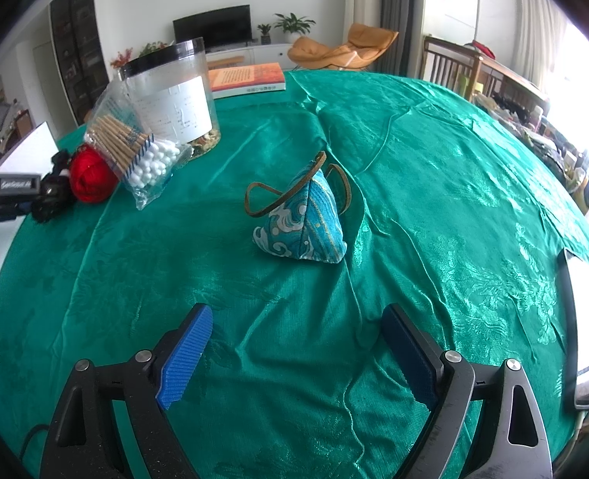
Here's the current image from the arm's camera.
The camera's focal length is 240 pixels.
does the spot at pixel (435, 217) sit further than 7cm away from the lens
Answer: Yes.
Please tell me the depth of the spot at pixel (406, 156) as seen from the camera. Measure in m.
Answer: ~0.214m.
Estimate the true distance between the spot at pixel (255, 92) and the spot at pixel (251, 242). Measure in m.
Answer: ~0.318m.
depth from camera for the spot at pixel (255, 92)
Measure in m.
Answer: ~0.346m.
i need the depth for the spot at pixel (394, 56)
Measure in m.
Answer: ~1.748m.
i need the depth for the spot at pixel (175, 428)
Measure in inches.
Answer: ~3.1in.
